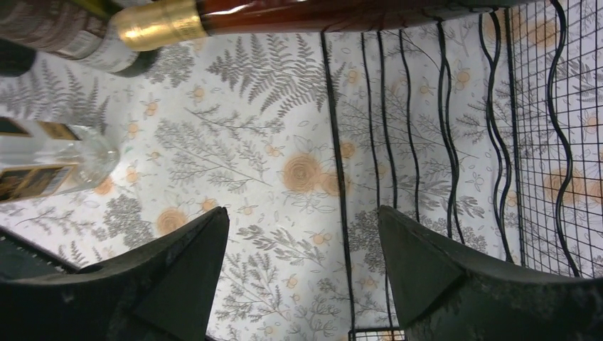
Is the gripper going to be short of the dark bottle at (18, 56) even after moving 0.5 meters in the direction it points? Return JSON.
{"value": false}
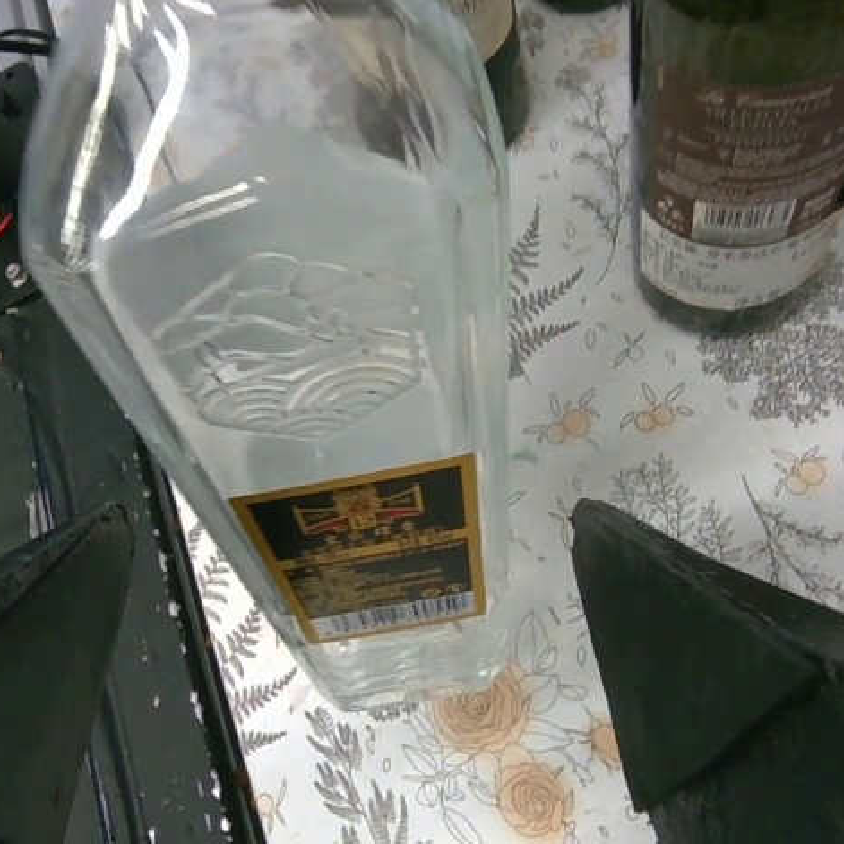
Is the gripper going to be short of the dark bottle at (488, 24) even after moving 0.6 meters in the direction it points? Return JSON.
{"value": false}
